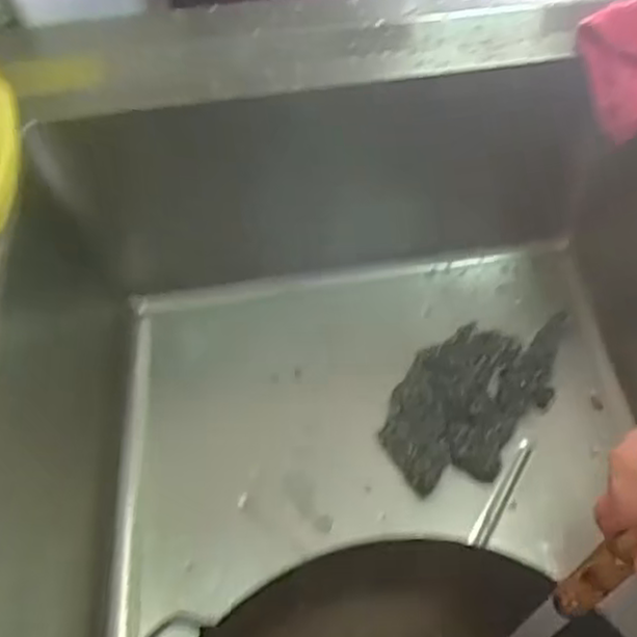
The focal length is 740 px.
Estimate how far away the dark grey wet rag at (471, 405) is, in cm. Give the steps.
Opposite edges: (557, 313), (422, 497)
True size ≈ 23.2 cm
Apparent size = sqrt((557 - 422)^2 + (497 - 313)^2) = 228 px
Depth = focal length * true size / apparent size = 740 * 23.2 / 228 = 75.3 cm
